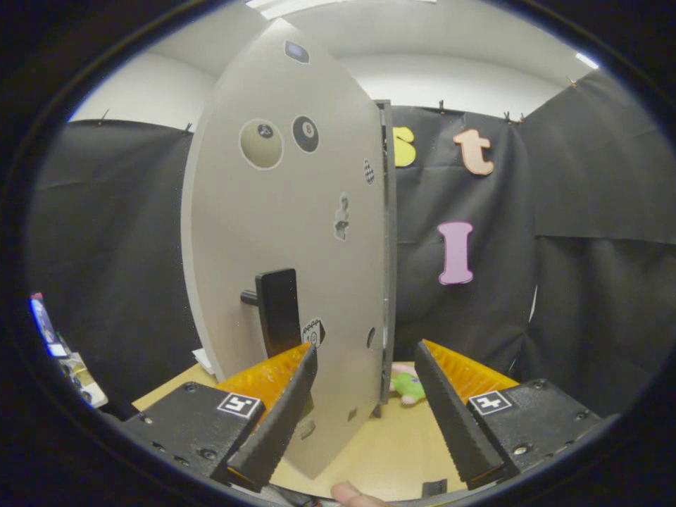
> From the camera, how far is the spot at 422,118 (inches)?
35.3 in
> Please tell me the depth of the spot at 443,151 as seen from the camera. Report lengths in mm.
897 mm
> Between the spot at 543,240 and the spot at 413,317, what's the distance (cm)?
77.1 cm
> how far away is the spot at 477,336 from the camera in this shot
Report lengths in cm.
93.1 cm
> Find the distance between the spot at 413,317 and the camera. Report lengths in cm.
98.9 cm
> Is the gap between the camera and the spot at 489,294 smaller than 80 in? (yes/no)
yes
